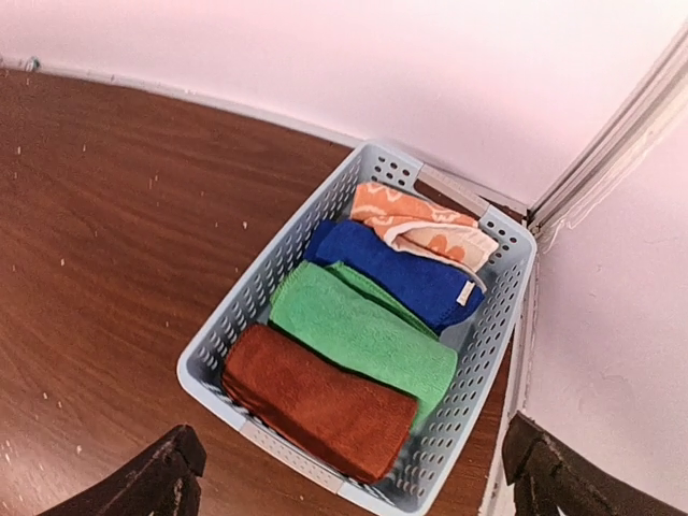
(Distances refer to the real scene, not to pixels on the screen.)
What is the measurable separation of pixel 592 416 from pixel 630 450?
6.5 cm

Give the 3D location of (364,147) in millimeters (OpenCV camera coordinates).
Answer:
(16, -108, 355)

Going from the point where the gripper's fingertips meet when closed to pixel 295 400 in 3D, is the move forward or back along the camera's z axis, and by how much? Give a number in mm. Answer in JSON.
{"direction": "forward", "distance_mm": 160}

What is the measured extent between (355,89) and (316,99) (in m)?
0.06

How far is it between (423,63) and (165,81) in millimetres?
398

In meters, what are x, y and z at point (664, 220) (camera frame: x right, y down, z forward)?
(0.308, -0.034, 0.262)

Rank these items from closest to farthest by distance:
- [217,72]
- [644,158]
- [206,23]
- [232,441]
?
[232,441] → [644,158] → [206,23] → [217,72]

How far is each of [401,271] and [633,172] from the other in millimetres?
305

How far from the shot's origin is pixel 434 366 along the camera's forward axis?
0.28 meters

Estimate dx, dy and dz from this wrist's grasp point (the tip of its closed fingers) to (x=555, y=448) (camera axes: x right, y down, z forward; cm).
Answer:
(4.9, -0.7, -2.1)

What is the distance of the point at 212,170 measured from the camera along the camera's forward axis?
41.4 centimetres

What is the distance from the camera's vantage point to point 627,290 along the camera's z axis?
294 mm

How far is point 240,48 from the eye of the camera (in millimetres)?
413

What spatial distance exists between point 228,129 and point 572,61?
428 millimetres

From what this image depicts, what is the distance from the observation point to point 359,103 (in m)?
0.45

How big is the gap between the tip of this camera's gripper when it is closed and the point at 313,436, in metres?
0.17

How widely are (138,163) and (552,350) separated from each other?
558mm

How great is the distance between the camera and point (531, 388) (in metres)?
0.37

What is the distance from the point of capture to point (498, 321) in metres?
0.32

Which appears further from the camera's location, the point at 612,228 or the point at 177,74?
the point at 177,74

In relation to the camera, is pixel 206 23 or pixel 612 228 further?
pixel 206 23

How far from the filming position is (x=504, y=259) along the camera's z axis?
36.4 cm

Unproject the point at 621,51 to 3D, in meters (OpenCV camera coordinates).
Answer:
(0.283, -0.213, 0.263)

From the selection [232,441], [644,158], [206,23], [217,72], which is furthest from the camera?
[217,72]

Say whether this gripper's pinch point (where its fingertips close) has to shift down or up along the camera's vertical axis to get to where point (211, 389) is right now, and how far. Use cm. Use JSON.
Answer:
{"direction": "down", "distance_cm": 4.2}

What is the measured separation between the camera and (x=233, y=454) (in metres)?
0.28

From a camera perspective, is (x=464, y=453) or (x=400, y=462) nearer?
(x=400, y=462)
